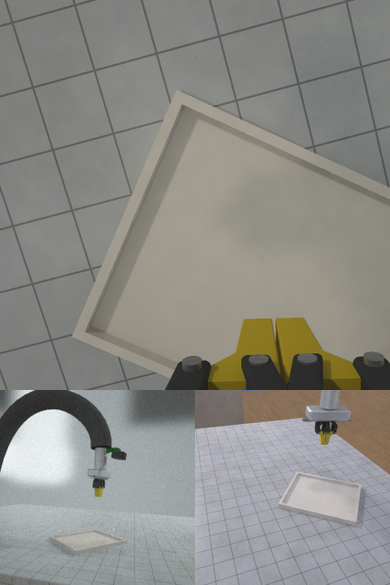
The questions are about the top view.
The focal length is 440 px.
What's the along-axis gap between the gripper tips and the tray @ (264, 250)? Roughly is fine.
15 centimeters in the pointing direction.
